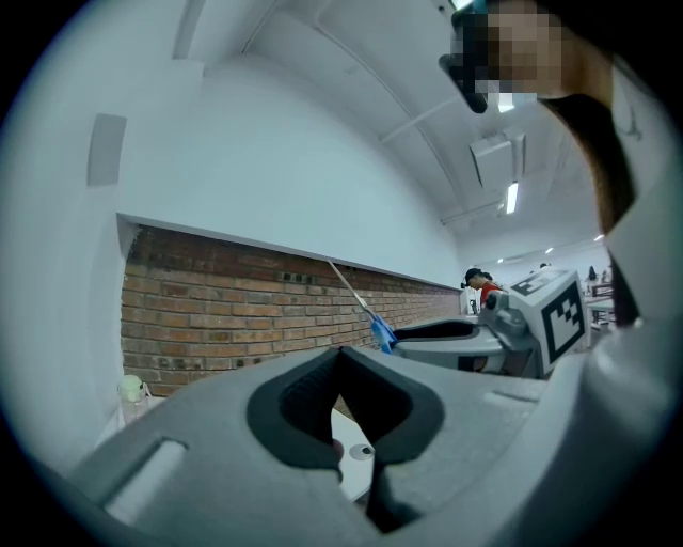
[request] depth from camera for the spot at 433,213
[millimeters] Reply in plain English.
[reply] It's about 2847 mm away.
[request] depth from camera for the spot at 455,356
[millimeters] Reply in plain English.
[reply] It's about 104 mm away.
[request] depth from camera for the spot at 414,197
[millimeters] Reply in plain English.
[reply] It's about 2132 mm away.
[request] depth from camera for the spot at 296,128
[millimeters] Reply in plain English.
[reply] It's about 824 mm away.
